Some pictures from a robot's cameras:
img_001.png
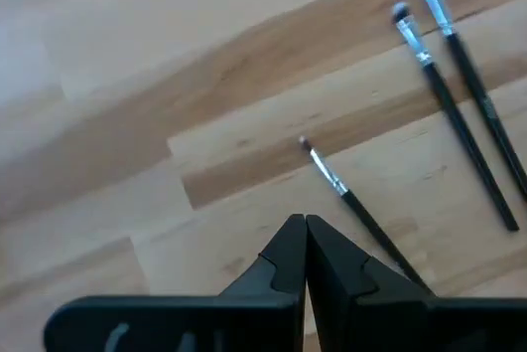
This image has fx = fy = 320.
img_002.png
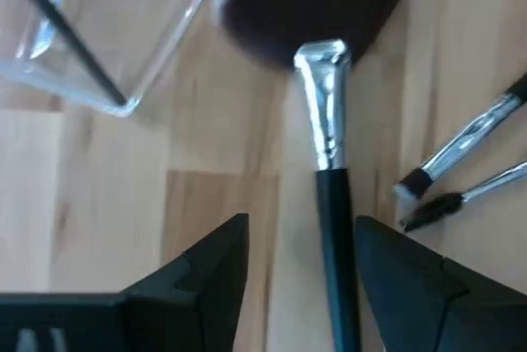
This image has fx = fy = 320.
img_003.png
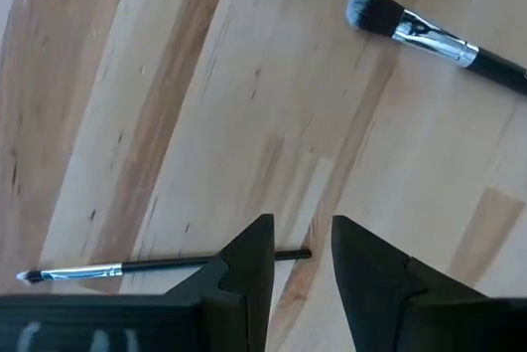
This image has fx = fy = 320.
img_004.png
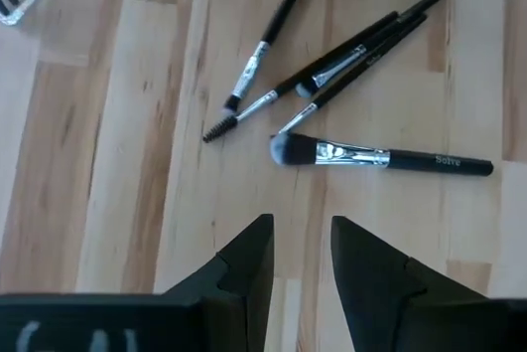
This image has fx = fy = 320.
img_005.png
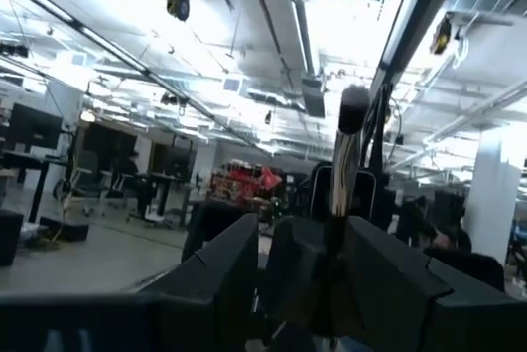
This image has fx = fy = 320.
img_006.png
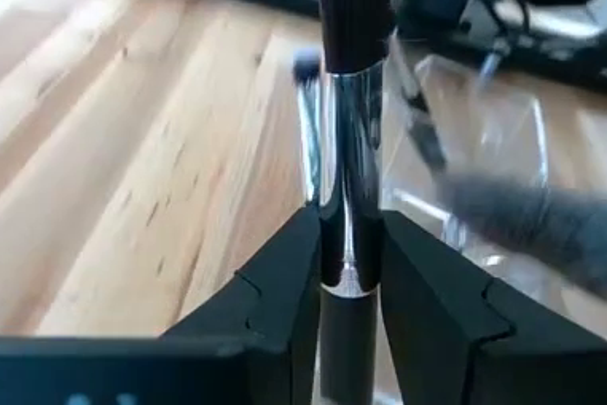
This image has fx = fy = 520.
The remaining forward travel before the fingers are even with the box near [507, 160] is 22.0 cm.
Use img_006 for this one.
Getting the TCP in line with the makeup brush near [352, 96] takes 0.3 cm to the left and 3.4 cm up.
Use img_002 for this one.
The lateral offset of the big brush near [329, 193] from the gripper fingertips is 0.8 cm to the right.
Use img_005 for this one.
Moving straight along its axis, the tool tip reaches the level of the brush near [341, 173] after 0.6 cm.
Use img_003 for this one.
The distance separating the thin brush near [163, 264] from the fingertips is 10.4 cm.
